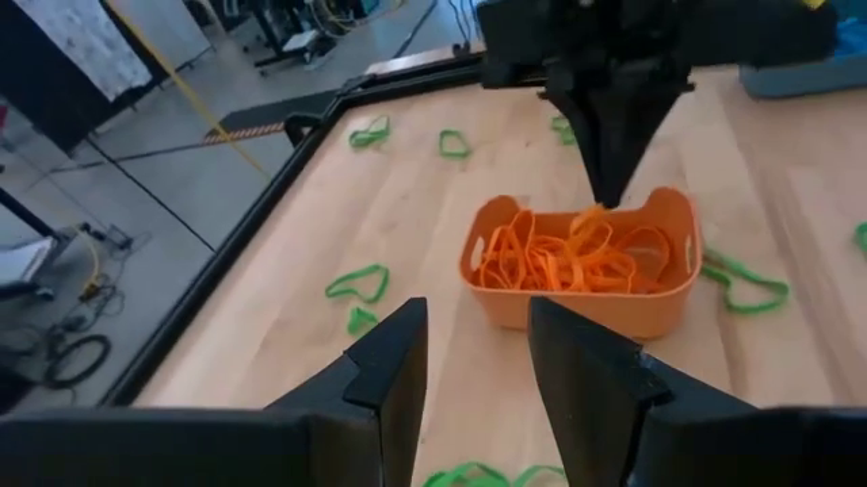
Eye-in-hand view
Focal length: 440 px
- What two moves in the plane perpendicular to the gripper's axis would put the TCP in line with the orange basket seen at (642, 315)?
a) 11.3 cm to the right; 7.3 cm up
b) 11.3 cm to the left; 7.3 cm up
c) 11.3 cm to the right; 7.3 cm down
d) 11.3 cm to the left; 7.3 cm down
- c
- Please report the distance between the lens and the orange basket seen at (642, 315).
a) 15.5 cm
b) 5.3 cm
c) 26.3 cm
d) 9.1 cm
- c
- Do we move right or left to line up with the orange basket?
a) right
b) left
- a
